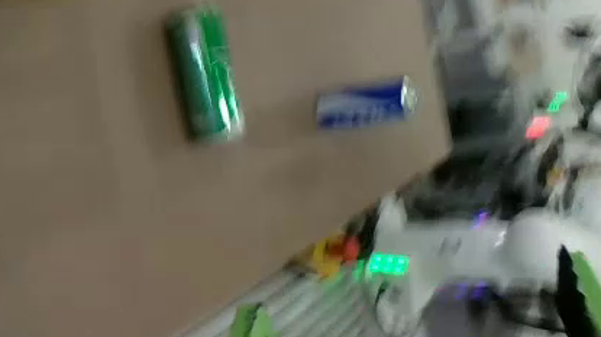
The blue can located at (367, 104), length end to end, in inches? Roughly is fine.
Around 5 inches long.
